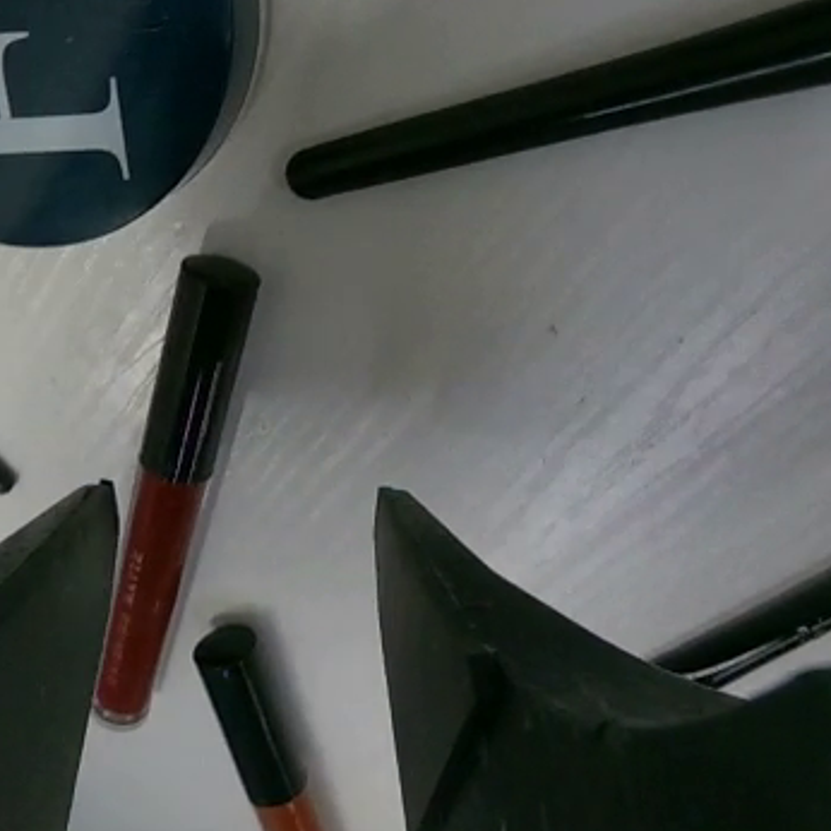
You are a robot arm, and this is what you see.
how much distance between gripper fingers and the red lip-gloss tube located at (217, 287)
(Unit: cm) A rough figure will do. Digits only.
4
